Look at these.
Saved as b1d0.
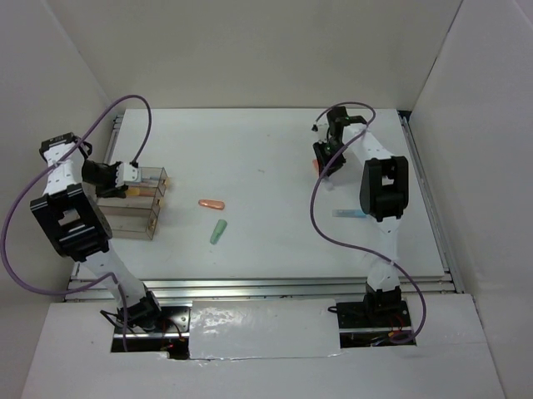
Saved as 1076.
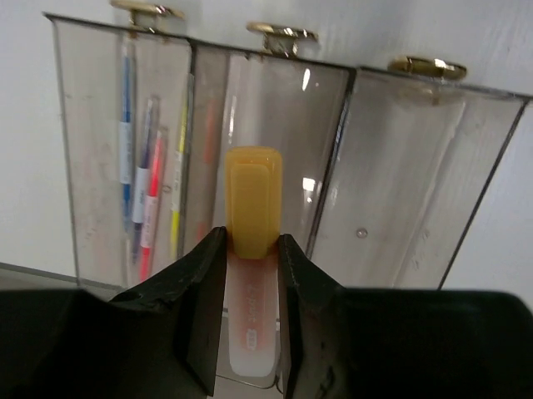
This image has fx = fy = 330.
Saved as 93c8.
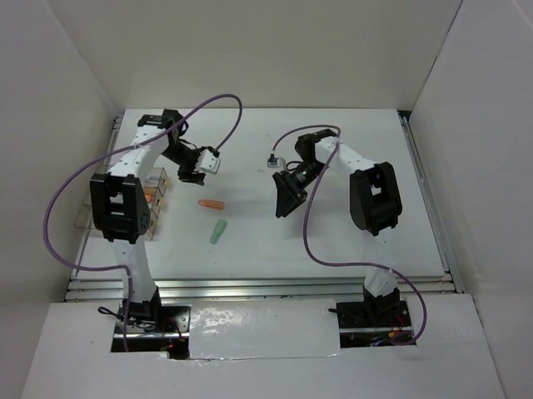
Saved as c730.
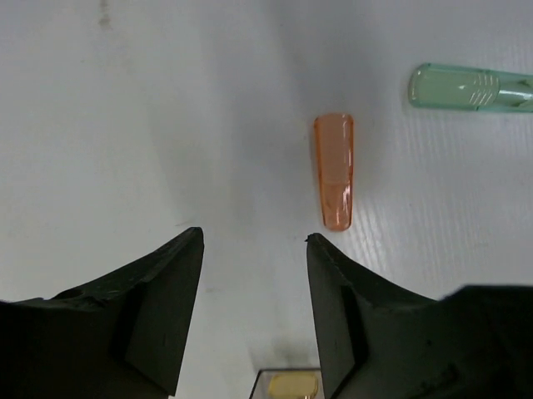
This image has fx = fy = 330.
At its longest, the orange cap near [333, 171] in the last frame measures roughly 3.3 inches.
